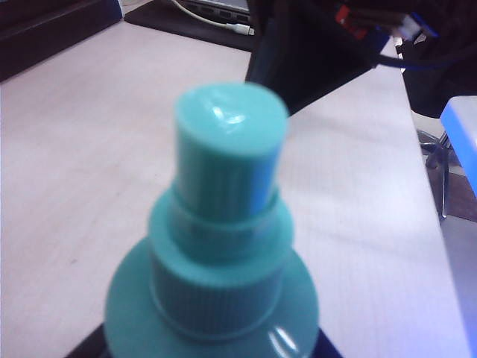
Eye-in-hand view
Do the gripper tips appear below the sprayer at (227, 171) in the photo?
Yep
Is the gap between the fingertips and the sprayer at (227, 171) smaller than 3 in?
Yep
